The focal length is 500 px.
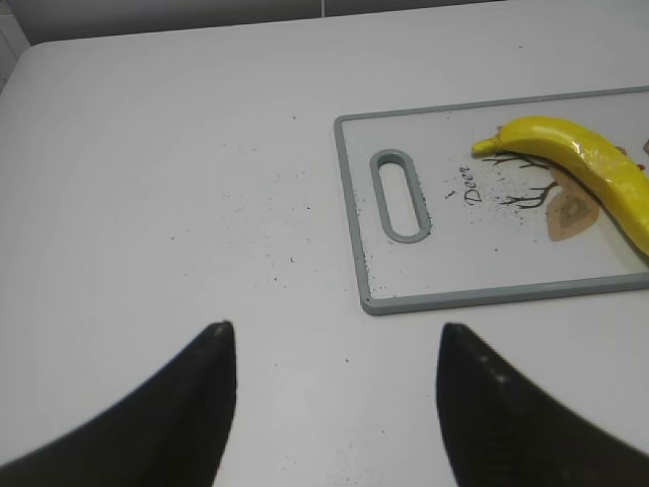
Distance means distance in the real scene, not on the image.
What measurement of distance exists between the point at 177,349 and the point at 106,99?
1.744ft

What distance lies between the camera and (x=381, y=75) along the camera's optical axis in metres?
0.56

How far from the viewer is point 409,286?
38.2 cm

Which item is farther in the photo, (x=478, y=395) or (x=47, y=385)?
(x=47, y=385)

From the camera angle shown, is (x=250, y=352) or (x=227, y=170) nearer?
(x=250, y=352)

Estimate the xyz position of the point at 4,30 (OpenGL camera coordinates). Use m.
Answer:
(-0.390, 0.239, -0.604)

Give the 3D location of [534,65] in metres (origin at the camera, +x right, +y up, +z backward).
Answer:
(0.231, 0.182, -0.559)

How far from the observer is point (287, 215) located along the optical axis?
1.447 feet

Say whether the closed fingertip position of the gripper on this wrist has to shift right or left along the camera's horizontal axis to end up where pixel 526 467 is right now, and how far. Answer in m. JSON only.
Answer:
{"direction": "right", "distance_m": 0.032}

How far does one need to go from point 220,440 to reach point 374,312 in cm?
27.0

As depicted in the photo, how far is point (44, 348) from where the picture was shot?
14.62 inches

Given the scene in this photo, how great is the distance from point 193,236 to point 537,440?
381 mm

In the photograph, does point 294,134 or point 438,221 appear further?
point 294,134

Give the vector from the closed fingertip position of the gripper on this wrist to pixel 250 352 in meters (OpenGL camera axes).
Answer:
(-0.058, -0.058, -0.242)

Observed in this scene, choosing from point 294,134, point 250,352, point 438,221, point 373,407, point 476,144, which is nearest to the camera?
point 373,407

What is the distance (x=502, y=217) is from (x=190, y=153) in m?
0.30

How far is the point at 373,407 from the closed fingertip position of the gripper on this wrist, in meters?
0.23

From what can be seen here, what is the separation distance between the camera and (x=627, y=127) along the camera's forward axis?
48.6cm

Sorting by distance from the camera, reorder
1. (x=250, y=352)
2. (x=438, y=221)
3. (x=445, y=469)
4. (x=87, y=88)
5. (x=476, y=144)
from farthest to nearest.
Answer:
(x=87, y=88) → (x=476, y=144) → (x=438, y=221) → (x=250, y=352) → (x=445, y=469)

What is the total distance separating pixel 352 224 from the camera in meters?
0.43

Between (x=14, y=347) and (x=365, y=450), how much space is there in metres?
0.27

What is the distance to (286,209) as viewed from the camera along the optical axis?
44.5cm

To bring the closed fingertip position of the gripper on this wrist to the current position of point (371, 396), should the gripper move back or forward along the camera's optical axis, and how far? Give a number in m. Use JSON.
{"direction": "forward", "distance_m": 0.218}

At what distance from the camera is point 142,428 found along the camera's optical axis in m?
0.08

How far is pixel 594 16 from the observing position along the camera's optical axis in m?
0.61

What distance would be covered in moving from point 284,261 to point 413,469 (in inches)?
7.12

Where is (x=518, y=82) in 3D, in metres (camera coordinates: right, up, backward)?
(0.207, 0.158, -0.542)
